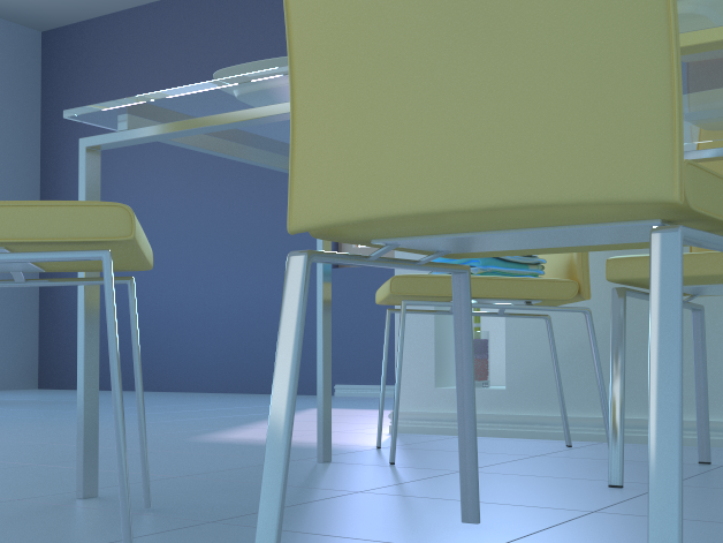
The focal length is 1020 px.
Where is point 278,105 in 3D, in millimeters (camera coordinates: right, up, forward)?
(-112, 221, 1376)

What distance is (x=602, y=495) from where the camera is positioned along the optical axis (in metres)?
1.57

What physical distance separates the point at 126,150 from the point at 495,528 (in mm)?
5806

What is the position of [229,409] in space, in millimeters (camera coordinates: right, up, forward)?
(-543, -569, 4181)

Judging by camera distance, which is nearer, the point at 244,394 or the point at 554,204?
the point at 554,204

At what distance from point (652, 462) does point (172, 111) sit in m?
1.00

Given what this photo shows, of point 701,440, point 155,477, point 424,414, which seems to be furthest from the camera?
point 424,414

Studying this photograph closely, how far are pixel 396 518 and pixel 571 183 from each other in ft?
2.25

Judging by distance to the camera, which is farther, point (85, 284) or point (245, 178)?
point (245, 178)

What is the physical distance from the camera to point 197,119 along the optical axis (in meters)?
1.45

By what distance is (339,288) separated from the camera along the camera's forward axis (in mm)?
5701

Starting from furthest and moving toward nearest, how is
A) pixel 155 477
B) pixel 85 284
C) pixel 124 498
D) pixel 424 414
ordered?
1. pixel 424 414
2. pixel 155 477
3. pixel 85 284
4. pixel 124 498

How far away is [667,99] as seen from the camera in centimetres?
79

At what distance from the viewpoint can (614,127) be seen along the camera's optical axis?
0.80 m

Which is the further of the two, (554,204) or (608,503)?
(608,503)

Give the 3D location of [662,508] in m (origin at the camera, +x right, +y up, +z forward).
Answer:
(0.22, -0.17, 0.73)

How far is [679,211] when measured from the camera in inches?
32.4

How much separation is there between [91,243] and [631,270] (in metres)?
0.92

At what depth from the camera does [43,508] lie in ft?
4.72

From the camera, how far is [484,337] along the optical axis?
2788 mm

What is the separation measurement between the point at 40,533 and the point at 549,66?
2.75ft

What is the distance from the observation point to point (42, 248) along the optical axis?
3.73 feet

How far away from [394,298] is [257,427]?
1147mm
